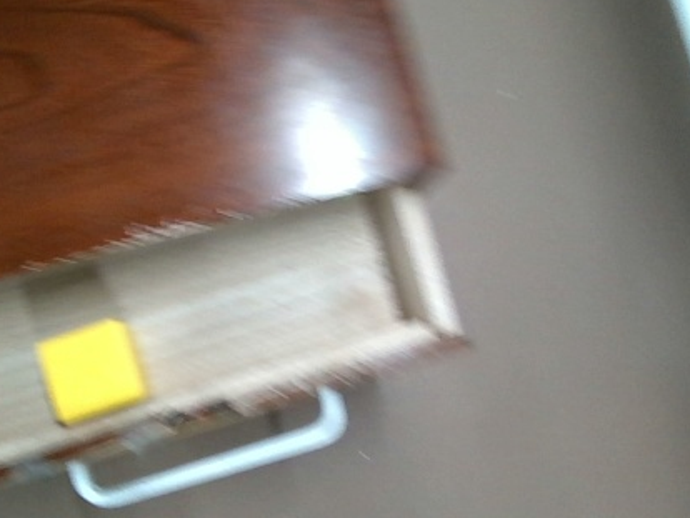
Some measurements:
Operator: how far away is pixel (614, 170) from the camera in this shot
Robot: 24.7 inches
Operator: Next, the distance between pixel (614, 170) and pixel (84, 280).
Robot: 19.0 inches
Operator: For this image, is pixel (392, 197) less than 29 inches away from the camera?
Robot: yep
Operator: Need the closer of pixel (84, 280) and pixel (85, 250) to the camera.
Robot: pixel (85, 250)
